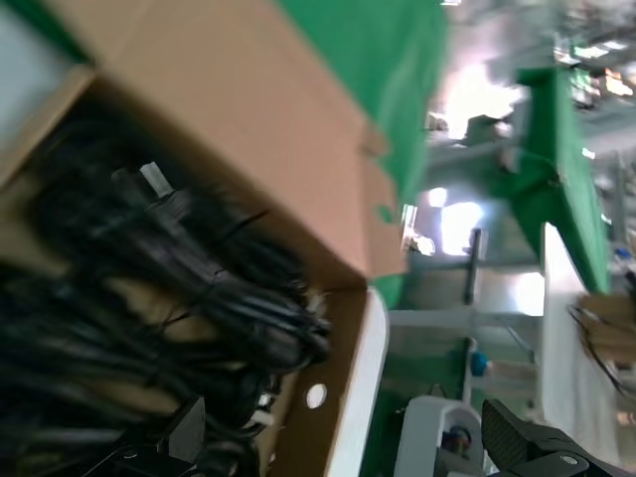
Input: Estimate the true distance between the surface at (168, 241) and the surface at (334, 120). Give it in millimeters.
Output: Approx. 259 millimeters
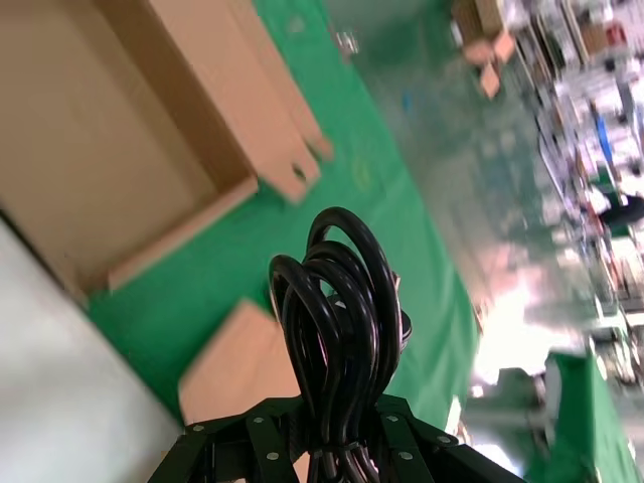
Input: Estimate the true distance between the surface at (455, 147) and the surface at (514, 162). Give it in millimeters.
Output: Approx. 1777 millimeters
